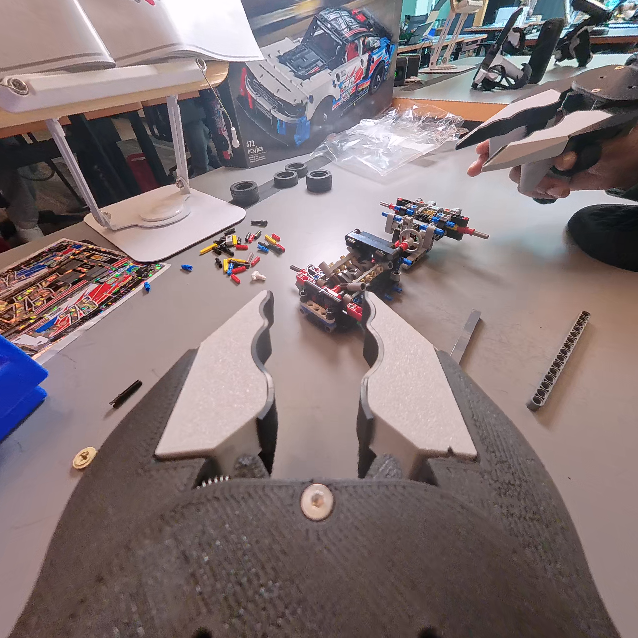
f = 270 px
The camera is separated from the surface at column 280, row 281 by 29.4 centimetres.
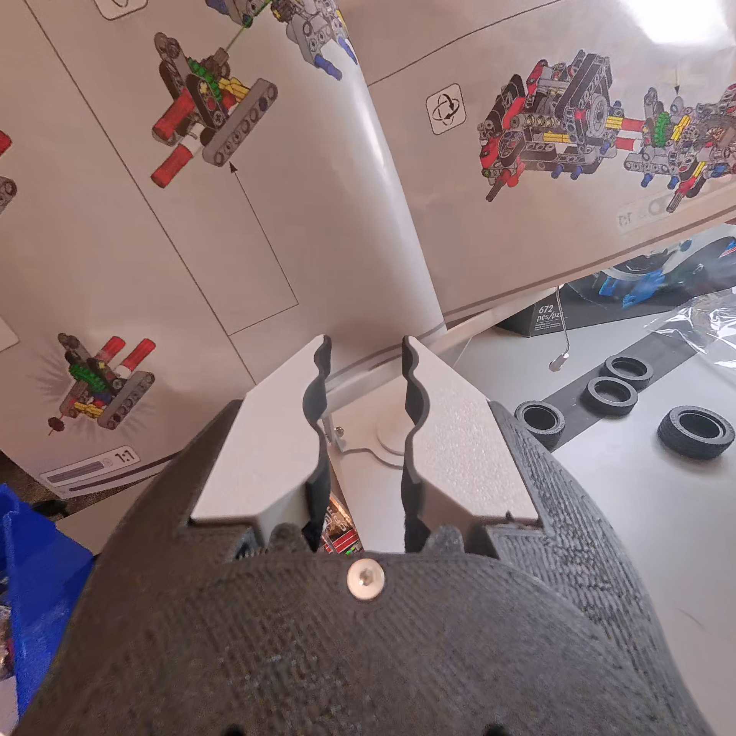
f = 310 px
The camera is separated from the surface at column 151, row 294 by 14.0 centimetres.
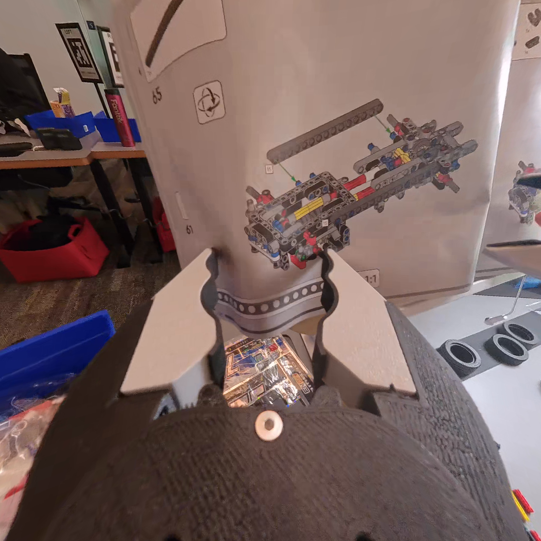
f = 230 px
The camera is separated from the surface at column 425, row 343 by 7.4 centimetres.
